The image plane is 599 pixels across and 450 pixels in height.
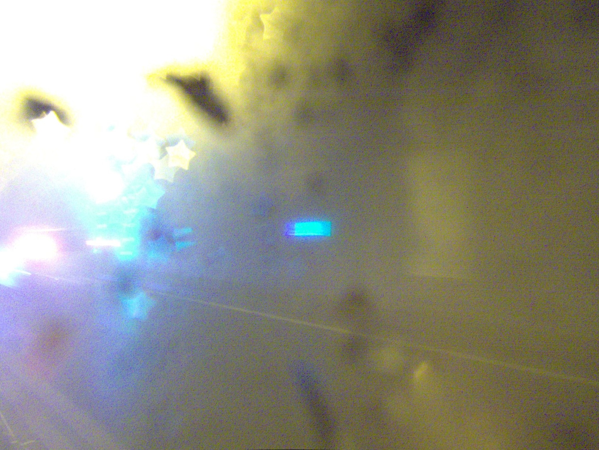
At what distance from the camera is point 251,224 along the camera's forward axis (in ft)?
30.3

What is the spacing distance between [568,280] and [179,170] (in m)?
9.67

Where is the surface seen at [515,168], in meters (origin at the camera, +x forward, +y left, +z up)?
(5.51, -3.15, 0.81)

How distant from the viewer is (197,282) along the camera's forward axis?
32.8 ft

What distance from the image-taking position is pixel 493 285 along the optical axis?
5.56 meters

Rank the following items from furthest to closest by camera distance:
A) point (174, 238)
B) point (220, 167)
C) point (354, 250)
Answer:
point (174, 238), point (220, 167), point (354, 250)

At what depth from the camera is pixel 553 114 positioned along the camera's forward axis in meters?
5.20

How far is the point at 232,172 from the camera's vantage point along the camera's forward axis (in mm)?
9604

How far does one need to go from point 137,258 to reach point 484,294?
245 inches

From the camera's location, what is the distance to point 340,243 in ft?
24.4

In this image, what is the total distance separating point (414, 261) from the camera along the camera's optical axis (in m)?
6.41

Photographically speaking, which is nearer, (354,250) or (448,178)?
(448,178)

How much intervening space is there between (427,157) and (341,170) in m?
1.75

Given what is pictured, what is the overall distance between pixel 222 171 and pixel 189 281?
311 cm

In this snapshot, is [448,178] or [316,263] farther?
[316,263]

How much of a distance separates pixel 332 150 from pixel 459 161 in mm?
2462

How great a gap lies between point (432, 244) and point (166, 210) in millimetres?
8594

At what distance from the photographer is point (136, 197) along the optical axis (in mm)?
13124

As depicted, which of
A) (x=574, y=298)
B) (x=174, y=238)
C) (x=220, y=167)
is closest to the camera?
(x=574, y=298)

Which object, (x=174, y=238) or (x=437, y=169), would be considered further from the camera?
(x=174, y=238)

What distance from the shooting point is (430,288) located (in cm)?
618

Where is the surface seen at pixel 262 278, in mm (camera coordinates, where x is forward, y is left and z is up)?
(8605, 845, -1184)

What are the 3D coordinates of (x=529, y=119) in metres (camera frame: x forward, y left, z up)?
(5.33, -3.24, 1.45)
